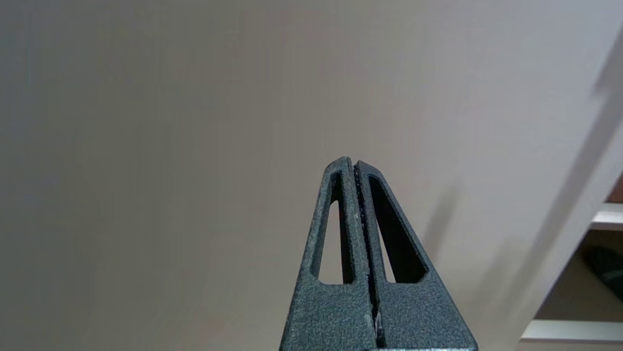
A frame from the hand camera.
Prompt: Which sits closer to the camera, pixel (584, 266) or pixel (223, 335), in this frame? Answer in a sentence.
Response: Depth-wise, of pixel (584, 266) and pixel (223, 335), the nearer is pixel (223, 335).

Prompt: Distance from camera: which is greater, pixel (246, 251) or pixel (606, 303)? Answer in a sentence.
Response: Between pixel (606, 303) and pixel (246, 251), the one that lies farther from the camera is pixel (606, 303).

Prompt: Determine the distance from pixel (606, 303) to pixel (584, 266). No need to be exact. Answer in a sentence.
Response: Pixel (606, 303) and pixel (584, 266) are 4 inches apart.

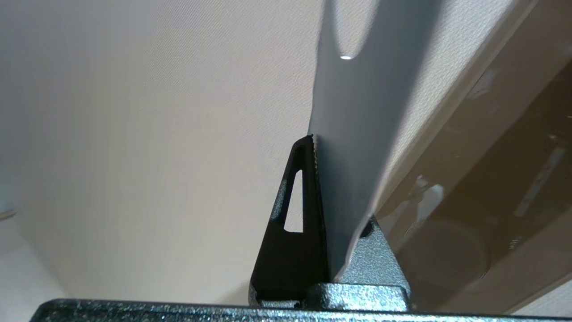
Prompt: Which sits closer to the camera, pixel (171, 73) or pixel (464, 30), in this frame? Answer in a sentence.
Response: Depth-wise, of pixel (171, 73) and pixel (464, 30), the nearer is pixel (464, 30).

Prompt: Distance from camera: which is greater, pixel (252, 119) or pixel (65, 237)? Answer in a sentence.
Response: Between pixel (65, 237) and pixel (252, 119), the one that lies farther from the camera is pixel (65, 237).

Prompt: Determine the distance from pixel (65, 237) to pixel (464, 30). No need to be exact. Answer in a sentence.
Response: Pixel (65, 237) and pixel (464, 30) are 30 inches apart.

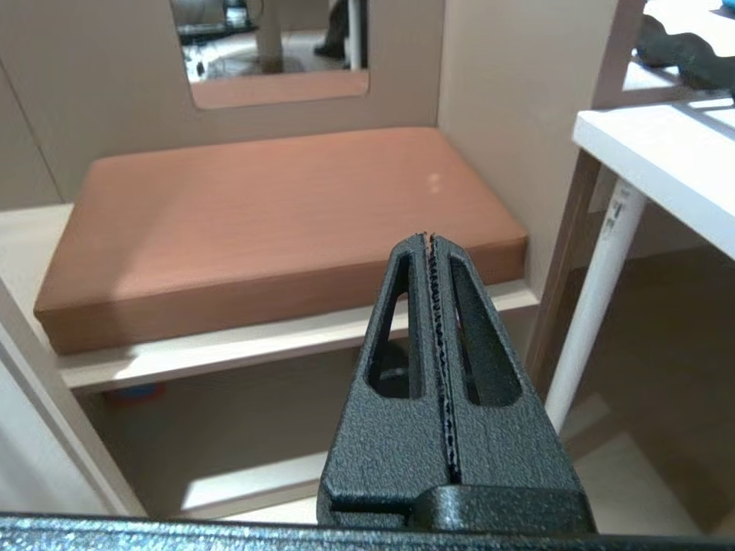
Prompt: Determine the distance from pixel (104, 497) to pixel (220, 287). No need to be exact. Answer in a sentence.
Response: Pixel (104, 497) and pixel (220, 287) are 12 inches apart.

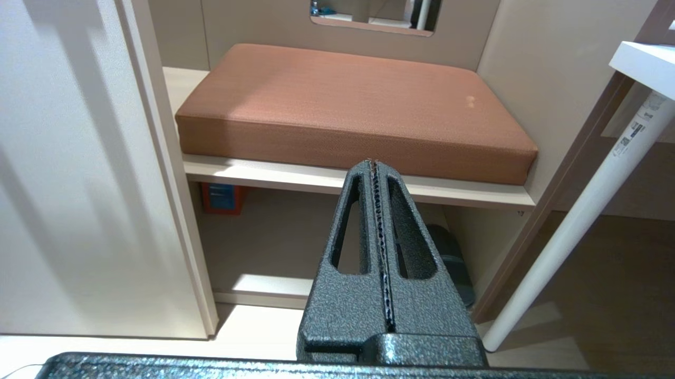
Prompt: Determine the distance from pixel (437, 158) to pixel (495, 268). No need to be exact. Answer in a sentence.
Response: Pixel (437, 158) and pixel (495, 268) are 12 inches apart.

